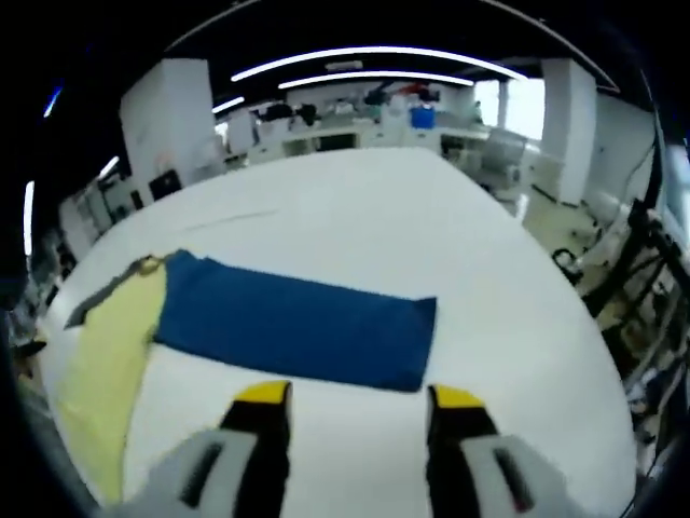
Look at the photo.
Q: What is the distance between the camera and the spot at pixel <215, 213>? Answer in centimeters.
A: 47.3 cm
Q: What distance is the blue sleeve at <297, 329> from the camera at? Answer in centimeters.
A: 19.7 cm
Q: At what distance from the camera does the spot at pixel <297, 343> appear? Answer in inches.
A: 7.3 in
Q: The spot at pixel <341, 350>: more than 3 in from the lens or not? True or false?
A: true
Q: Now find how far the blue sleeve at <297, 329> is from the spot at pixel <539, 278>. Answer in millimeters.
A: 286 mm
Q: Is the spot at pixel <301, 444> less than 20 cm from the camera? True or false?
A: true
